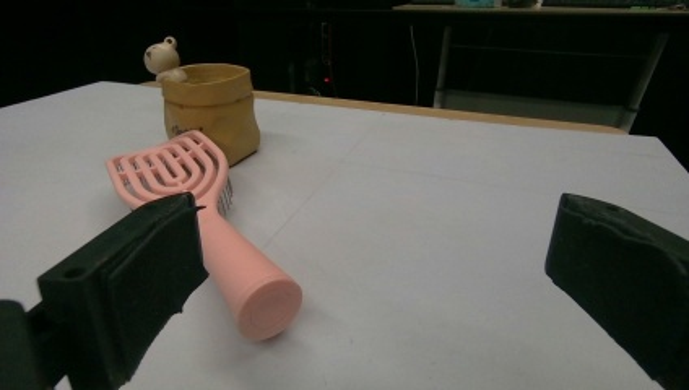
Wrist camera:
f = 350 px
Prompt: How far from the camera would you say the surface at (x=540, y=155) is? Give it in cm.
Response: Close to 32.7 centimetres.

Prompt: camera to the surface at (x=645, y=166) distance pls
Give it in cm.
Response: Its depth is about 30.1 centimetres.

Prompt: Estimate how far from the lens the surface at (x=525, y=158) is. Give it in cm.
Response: 32.1 centimetres from the camera.

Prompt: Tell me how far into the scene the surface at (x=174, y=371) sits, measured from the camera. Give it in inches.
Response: That's 6.0 inches.

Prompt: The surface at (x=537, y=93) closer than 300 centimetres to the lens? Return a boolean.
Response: True

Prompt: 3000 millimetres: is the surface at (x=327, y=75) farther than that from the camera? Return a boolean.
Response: False

